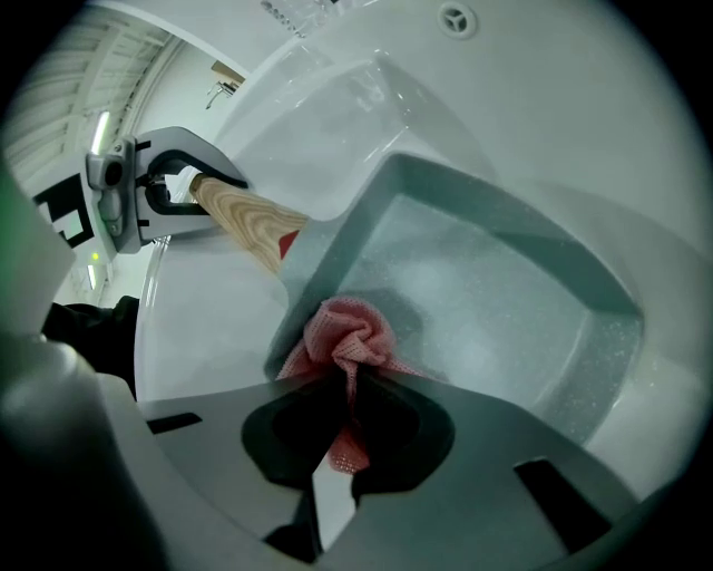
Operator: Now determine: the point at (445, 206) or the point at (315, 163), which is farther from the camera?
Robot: The point at (315, 163).
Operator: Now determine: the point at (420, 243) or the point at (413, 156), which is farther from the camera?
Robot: The point at (420, 243).
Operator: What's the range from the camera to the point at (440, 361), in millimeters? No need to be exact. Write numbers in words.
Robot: Ninety-seven millimetres.
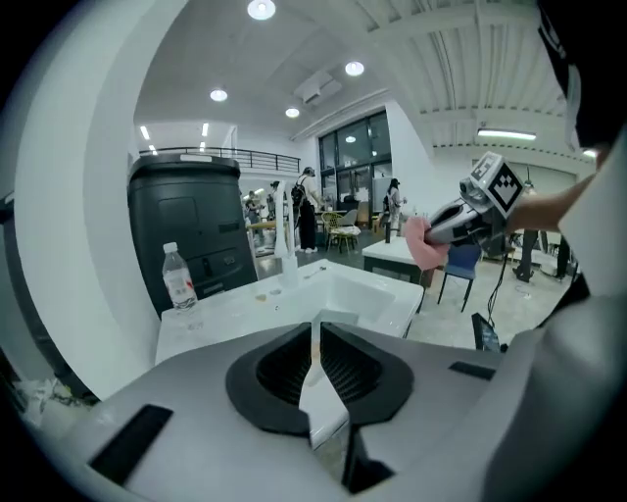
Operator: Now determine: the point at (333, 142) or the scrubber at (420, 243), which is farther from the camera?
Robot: The point at (333, 142).
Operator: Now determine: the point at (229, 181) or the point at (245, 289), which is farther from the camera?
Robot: The point at (229, 181).
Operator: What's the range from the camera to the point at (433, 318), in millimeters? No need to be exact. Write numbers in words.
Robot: One thousand one hundred seventy-nine millimetres.
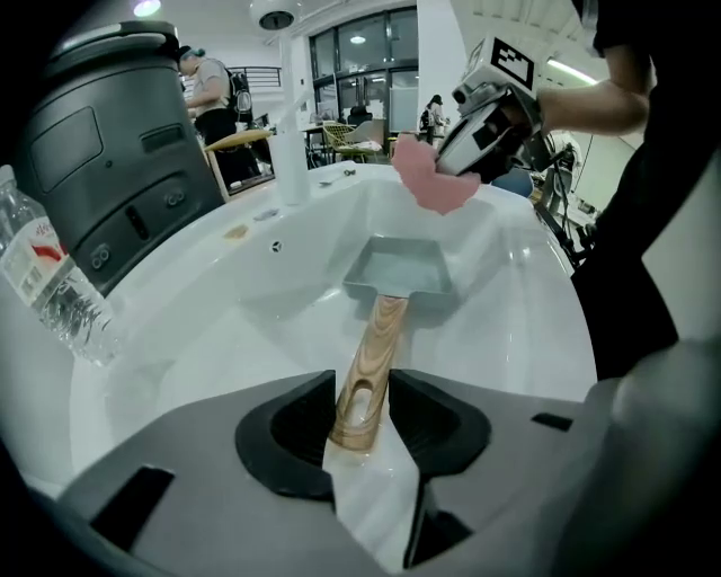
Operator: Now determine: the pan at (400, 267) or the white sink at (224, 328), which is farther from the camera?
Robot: The pan.
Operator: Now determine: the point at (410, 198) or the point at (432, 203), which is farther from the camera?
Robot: The point at (410, 198).
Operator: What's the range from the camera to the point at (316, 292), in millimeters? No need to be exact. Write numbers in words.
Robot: Three hundred twenty-one millimetres.
